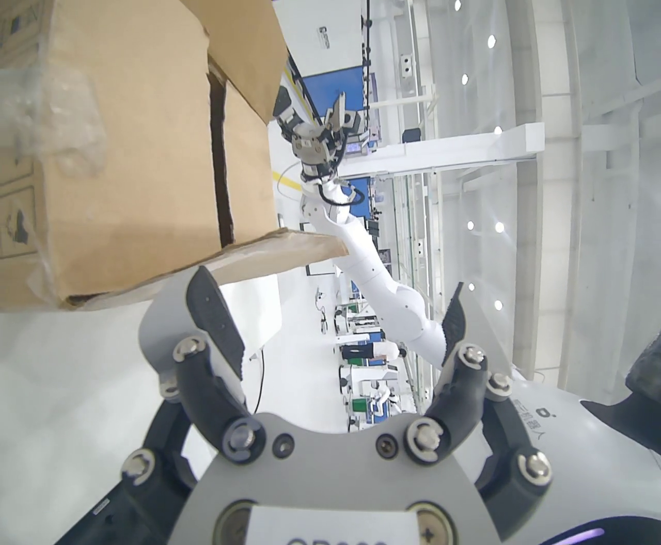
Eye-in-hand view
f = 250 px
In this photo, of the point at (356, 162) and the point at (310, 99), the one closer to the camera is the point at (310, 99).
Of the two, the point at (555, 188) and the point at (344, 61), the farther is the point at (555, 188).
The z-distance from the camera to the point at (394, 188) is 7.31m.
From where the picture was taken, the point at (280, 158) is about 2.73m away.
The point at (504, 81) appears at a camera distance of 4.56m.
The point at (344, 61) and the point at (310, 99) sit about 0.89m from each other.
Between the point at (356, 162) and the point at (394, 188), the distance is 1.90m.
